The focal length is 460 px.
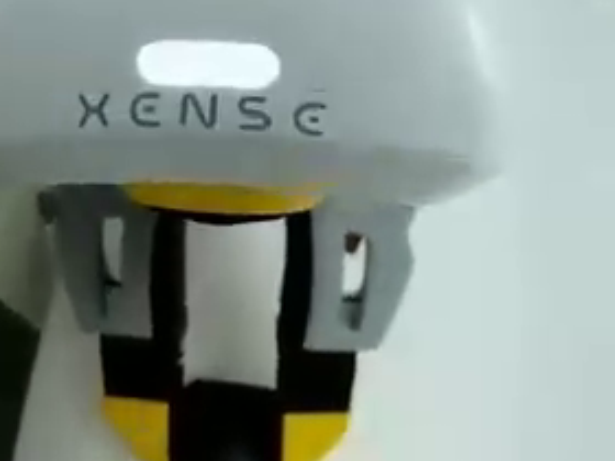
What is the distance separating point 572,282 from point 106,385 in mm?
243

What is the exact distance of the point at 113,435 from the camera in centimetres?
15.7

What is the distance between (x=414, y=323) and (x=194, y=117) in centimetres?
18.6

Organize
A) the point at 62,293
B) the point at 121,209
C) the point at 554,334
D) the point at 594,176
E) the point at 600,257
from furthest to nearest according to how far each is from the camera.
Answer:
the point at 594,176 → the point at 600,257 → the point at 554,334 → the point at 62,293 → the point at 121,209

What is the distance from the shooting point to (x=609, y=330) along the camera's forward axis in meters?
0.229

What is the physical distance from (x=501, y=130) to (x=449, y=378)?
6.68 inches

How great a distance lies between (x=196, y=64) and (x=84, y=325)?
0.353 feet

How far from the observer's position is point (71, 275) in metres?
0.113

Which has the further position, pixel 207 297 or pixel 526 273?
pixel 526 273

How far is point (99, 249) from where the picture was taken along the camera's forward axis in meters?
0.114

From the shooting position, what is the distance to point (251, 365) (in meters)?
0.182

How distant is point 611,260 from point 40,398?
0.325 metres

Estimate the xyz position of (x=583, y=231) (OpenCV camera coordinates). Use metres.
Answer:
(0.174, -0.008, 0.258)

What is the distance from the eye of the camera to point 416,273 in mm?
218

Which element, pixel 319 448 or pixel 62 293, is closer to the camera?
pixel 319 448

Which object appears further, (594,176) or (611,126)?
(611,126)

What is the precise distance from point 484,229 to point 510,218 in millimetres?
23

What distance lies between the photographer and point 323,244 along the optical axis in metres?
0.118

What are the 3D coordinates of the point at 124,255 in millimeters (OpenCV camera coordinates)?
(-48, 6, 116)

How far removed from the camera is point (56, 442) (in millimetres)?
150

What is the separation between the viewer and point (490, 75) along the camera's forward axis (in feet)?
1.016

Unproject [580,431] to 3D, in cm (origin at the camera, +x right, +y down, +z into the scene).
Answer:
(14.8, 9.4, 19.7)

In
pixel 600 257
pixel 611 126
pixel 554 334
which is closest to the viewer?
pixel 554 334
